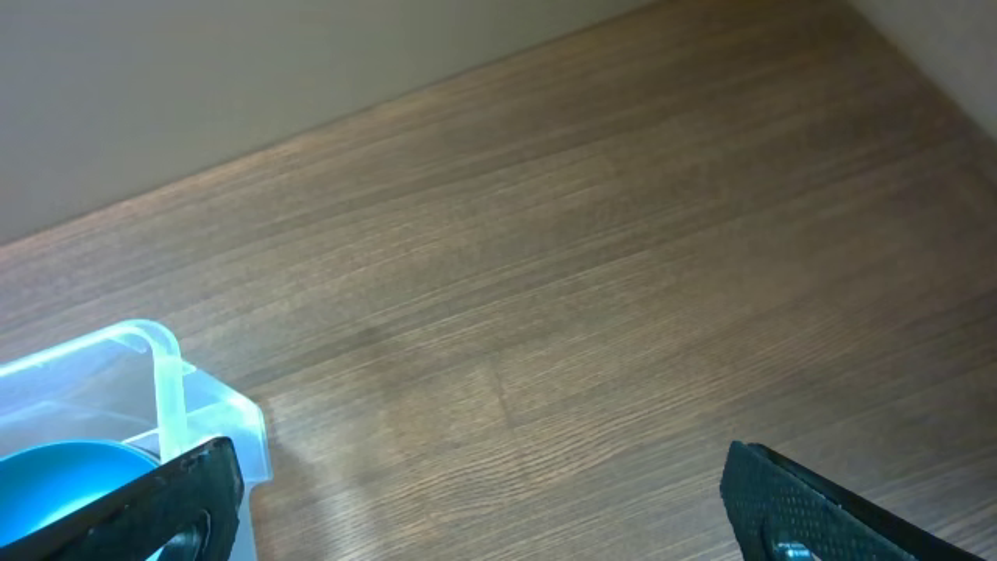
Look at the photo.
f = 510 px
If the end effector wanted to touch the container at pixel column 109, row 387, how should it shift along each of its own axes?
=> 243 mm left, 121 mm down, 184 mm forward
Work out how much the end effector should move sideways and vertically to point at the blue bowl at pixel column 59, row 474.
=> 288 mm left, 184 mm down
